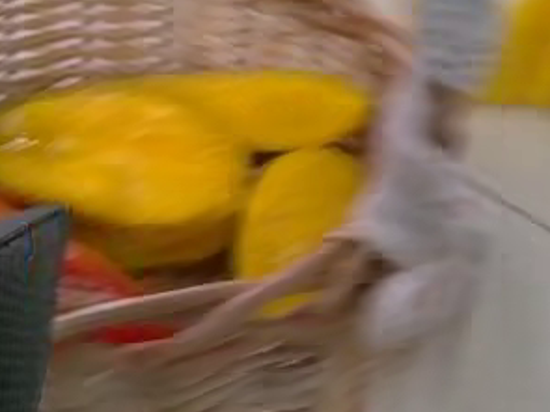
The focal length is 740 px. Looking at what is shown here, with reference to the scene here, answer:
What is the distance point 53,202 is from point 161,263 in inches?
1.73

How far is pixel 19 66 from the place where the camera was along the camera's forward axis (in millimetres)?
280

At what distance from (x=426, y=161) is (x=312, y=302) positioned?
0.035 metres

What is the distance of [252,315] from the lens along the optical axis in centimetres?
13.9

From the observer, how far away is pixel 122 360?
0.133 m

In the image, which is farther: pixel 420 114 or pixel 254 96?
pixel 254 96

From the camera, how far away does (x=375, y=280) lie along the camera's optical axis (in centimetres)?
15.0

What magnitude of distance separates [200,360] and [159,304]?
15 millimetres

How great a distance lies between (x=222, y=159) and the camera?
0.260 m

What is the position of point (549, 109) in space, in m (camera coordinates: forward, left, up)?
(0.397, -0.147, 0.052)

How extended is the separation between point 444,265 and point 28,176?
0.147 meters

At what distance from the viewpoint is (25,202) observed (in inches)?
9.31

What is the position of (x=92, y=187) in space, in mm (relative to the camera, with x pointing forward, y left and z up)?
(237, 59, 6)

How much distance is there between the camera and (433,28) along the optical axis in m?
0.129

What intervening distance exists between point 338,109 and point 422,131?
4.85 inches

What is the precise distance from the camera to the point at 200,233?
0.819 feet

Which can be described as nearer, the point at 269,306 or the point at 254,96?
the point at 269,306

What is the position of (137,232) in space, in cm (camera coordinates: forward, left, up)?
(23.7, 4.5, -0.8)

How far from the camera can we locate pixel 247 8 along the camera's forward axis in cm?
28.4

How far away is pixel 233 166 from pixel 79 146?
54 millimetres
